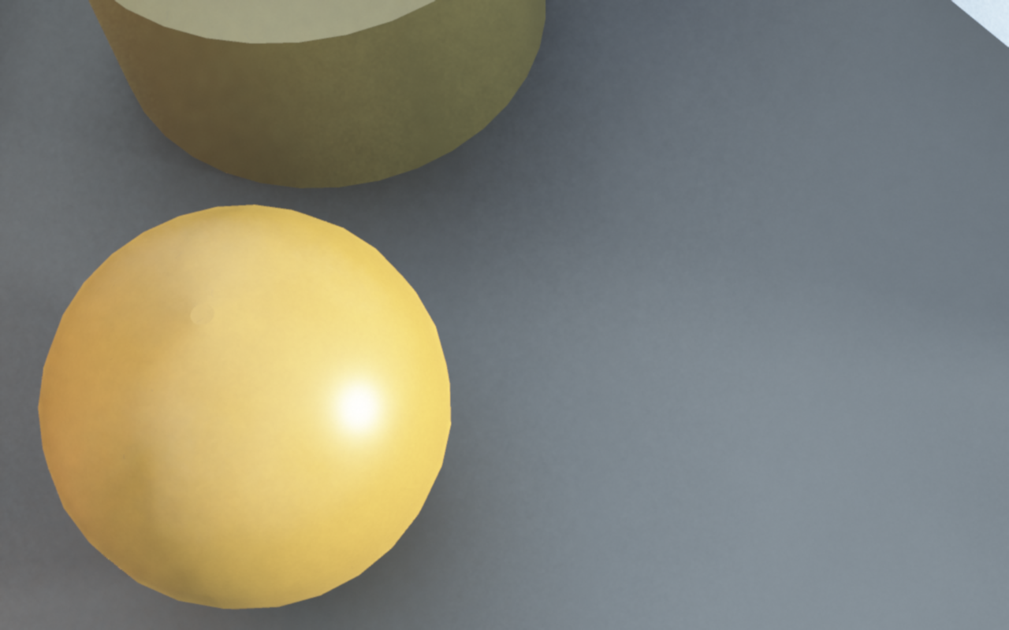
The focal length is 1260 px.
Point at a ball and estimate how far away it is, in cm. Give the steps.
Location: (244, 407)
Edges: (54, 337), (434, 479)
Size in pixels = √((434 - 54)² + (479 - 337)²) = 406 px
Actual size ≈ 6.3 cm
Distance from the camera = focal length × actual size / size in pixels = 1260 × 6.3 / 406 = 19.6 cm
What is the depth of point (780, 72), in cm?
28.1
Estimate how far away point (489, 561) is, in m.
0.232
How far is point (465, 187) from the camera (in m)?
0.270
